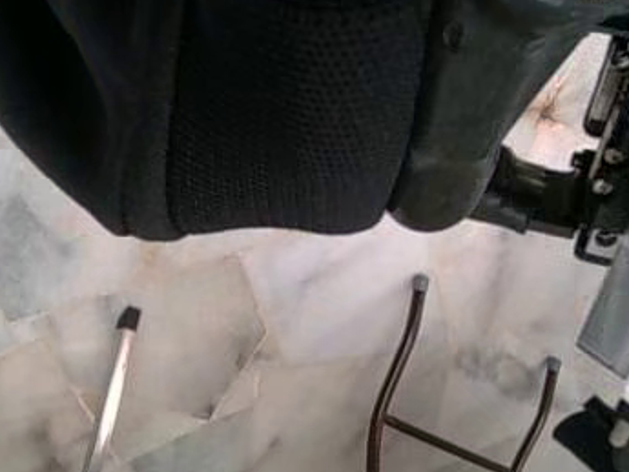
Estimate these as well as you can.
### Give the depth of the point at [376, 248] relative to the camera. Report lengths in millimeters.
1131

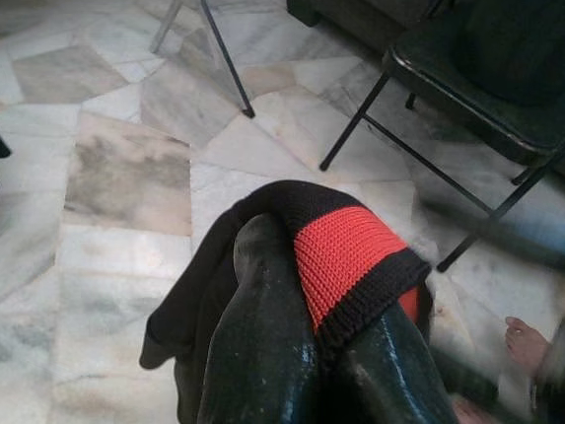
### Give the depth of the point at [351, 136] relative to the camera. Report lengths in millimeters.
1196

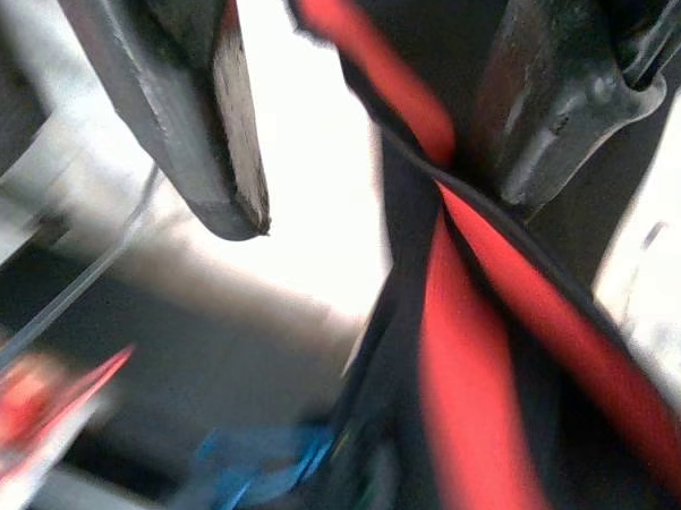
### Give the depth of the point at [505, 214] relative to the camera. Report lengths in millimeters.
82

